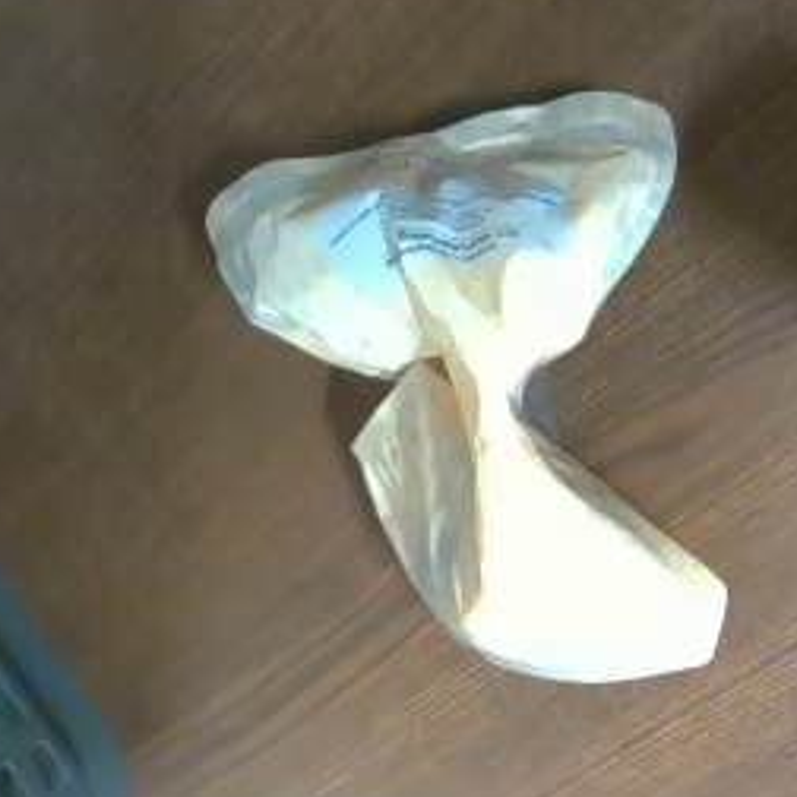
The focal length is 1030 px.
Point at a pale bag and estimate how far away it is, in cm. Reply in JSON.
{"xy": [428, 254], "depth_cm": 26.9}
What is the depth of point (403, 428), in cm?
31.3
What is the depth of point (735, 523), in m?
0.331
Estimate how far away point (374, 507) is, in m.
0.369
